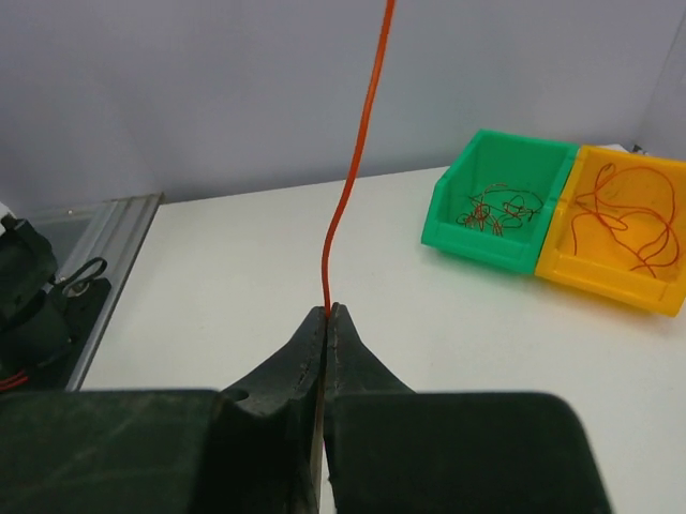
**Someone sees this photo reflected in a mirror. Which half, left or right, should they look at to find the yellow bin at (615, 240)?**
Left.

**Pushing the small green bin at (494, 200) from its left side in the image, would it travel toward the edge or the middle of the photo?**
The edge.

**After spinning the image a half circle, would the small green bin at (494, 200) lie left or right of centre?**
Left.

